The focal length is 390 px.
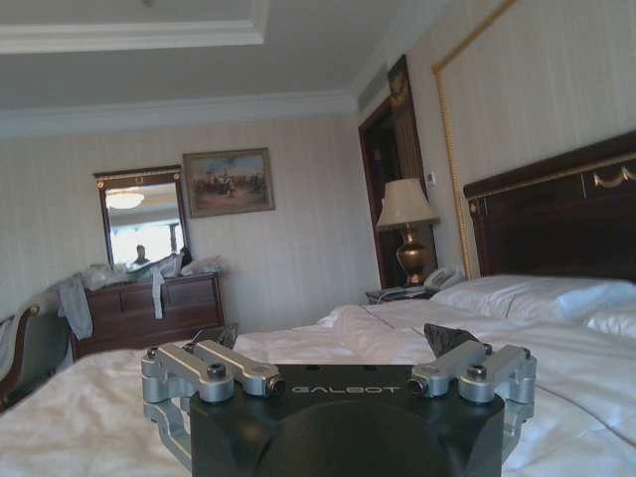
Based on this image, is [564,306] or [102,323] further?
[102,323]

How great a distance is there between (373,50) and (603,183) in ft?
7.71

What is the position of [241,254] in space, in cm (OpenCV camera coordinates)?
(-67.4, 12.8, 371.7)

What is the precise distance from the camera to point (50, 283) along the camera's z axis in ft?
11.01

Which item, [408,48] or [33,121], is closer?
[408,48]

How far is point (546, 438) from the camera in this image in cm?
56.4

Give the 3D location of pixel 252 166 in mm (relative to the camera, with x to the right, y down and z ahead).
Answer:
(-578, -726, 3765)

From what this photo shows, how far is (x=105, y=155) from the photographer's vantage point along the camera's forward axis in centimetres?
350.8

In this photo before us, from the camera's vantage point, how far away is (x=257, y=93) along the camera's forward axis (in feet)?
12.21

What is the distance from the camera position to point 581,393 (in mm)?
627

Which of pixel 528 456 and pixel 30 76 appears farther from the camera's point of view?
pixel 30 76

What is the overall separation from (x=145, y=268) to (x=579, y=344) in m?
3.03

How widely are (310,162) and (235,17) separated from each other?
1.51 meters

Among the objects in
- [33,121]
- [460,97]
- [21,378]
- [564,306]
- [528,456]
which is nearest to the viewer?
[528,456]

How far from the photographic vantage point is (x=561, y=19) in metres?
1.55

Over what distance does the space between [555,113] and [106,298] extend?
314.3 cm

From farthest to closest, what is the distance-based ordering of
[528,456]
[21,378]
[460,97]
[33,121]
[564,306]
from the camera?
[33,121] > [21,378] > [460,97] > [564,306] > [528,456]

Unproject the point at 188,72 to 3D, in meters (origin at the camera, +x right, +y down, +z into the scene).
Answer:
(-0.998, -1.361, 3.106)

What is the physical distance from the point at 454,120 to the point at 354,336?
5.367 ft

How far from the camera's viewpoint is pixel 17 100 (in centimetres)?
314.6

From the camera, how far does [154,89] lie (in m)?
3.31

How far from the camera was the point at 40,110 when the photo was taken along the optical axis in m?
3.35

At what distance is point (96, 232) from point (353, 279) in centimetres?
242.1
